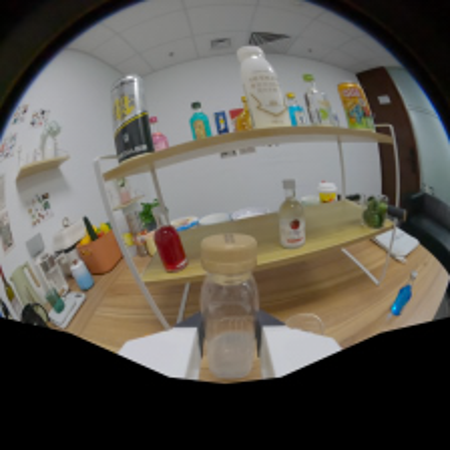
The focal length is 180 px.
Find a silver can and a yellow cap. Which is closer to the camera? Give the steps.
Silver can: pixel (129, 115), depth ≈ 16.8 cm
Yellow cap: pixel (230, 254), depth ≈ 9.3 cm
Depths: 9.3 < 16.8
Answer: yellow cap
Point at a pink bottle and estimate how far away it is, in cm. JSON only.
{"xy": [159, 141], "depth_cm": 28.8}
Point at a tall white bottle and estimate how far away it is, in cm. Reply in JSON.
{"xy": [264, 95], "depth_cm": 16.6}
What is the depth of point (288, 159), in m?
1.925
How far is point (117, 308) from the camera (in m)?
0.398
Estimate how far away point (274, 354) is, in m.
0.064
